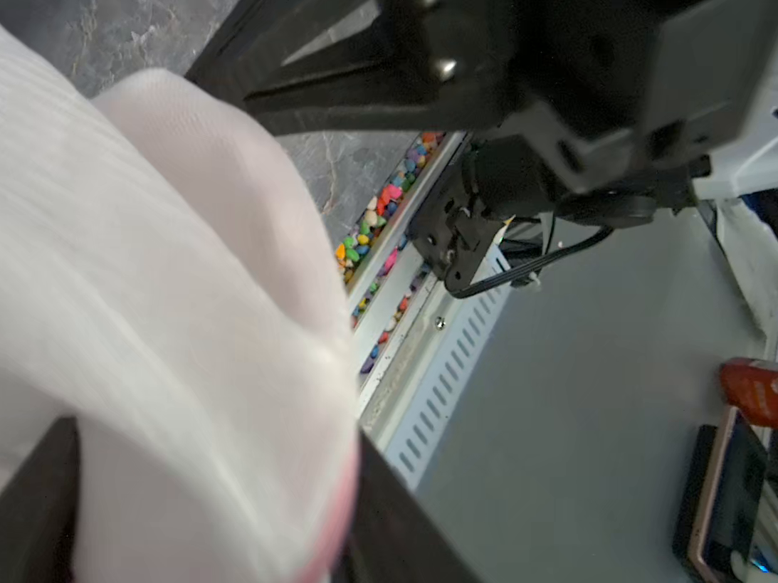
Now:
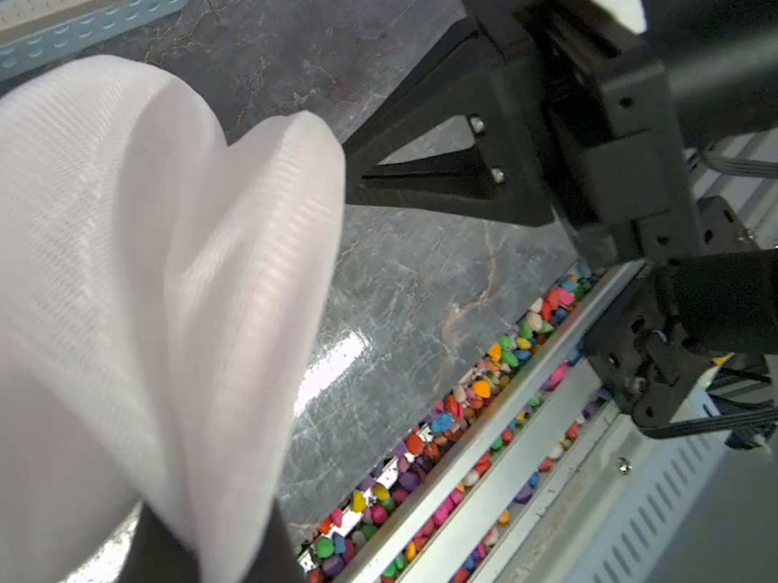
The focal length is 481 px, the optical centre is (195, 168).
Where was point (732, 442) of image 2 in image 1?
[515, 282]
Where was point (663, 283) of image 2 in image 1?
[467, 167]
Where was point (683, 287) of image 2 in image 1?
[481, 168]
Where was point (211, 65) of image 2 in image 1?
[34, 10]
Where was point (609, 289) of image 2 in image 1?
[428, 178]
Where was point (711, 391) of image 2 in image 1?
[502, 246]
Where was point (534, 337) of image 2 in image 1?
[371, 232]
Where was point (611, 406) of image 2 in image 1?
[430, 276]
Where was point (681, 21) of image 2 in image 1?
moved
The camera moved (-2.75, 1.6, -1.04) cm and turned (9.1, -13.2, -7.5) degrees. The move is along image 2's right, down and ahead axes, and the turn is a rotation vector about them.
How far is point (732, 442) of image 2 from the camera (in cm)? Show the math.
Same point in image 1: (515, 282)
Lens distortion: small, but non-square pixels can throw off triangulation
Depth: about 34.0 cm
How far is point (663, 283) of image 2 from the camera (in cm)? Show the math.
Same point in image 1: (467, 167)
Lens distortion: small
With the camera's turn undone = (467, 167) rotated by (-9.1, 13.2, 7.5) degrees = (638, 303)
Parallax in x = 638 - 663 = -25 px
Pixels from centre = 638 - 195 = 443 px
Depth = (focal length * move right - pixels from centre * move ahead) / parallax = (481 * (-2.75) - 443 * (-1.04)) / (-25) = (-1322.75 - (-460.72)) / (-25) = -862.03 / (-25) = 34.5 cm
